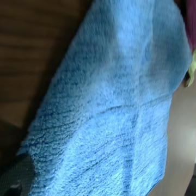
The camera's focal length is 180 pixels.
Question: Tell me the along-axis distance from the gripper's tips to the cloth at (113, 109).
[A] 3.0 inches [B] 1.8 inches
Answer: A

